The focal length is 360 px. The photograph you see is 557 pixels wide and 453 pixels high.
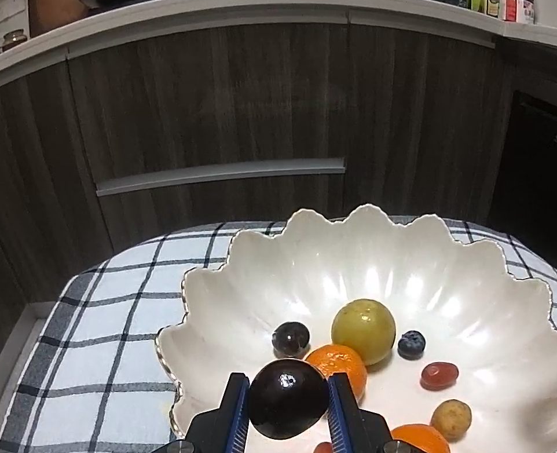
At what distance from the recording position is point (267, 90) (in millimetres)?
699

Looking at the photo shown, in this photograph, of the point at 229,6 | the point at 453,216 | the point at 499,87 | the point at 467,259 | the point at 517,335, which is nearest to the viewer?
the point at 517,335

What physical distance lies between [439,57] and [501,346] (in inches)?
26.45

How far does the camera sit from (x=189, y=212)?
2.689 ft

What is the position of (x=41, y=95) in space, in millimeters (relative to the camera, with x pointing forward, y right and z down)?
(632, -521, -321)

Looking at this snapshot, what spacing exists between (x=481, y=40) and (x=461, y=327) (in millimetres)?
717

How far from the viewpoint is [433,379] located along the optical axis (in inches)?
8.35

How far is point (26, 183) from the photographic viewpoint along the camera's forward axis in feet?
2.38

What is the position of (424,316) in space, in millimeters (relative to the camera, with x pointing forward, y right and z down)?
(279, 125, 74)

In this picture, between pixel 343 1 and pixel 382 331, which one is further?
pixel 343 1

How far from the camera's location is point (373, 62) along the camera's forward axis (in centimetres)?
67.6

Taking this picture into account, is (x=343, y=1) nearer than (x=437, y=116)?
Yes

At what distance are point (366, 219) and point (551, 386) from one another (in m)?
0.21

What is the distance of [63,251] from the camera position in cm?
83.6

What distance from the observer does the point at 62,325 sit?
0.29 metres

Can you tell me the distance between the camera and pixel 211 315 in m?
0.25

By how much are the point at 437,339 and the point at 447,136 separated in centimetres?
65.3

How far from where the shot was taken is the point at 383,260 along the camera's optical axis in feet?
1.02

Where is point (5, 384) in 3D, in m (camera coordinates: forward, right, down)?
(0.709, -0.782, 0.397)

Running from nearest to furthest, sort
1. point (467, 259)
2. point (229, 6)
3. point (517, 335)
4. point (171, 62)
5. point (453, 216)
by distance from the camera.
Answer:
point (517, 335) < point (467, 259) < point (229, 6) < point (171, 62) < point (453, 216)

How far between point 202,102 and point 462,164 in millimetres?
624

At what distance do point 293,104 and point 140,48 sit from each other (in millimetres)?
341

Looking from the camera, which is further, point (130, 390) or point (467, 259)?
point (467, 259)
